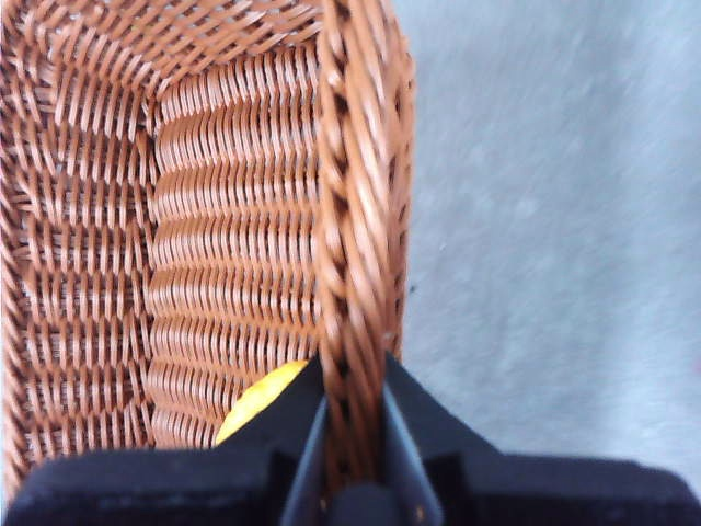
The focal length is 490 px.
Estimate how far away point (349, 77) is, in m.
0.108
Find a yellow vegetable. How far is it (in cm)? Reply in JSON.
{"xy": [266, 389], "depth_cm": 17.0}
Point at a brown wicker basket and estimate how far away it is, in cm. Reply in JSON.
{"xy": [205, 153], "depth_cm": 23.4}
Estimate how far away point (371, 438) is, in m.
0.106
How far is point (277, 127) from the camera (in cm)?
20.9
